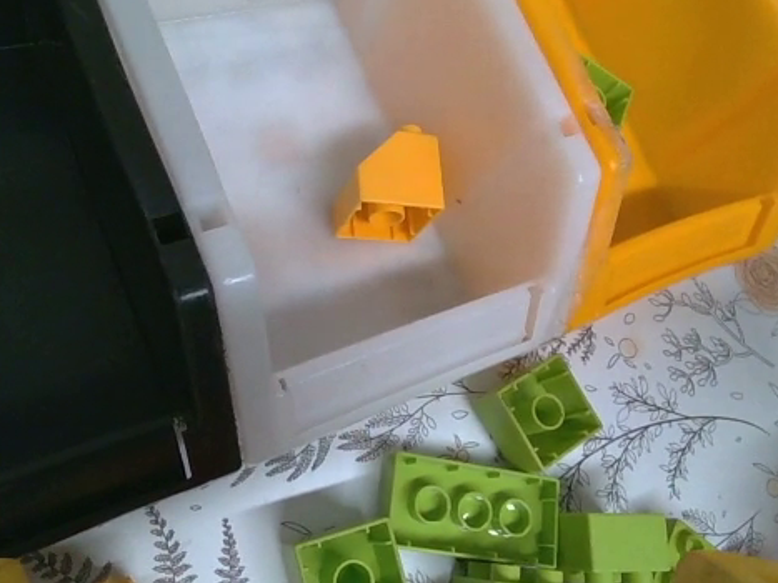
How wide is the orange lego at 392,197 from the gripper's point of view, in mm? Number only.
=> 45
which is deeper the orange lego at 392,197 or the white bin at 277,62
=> white bin
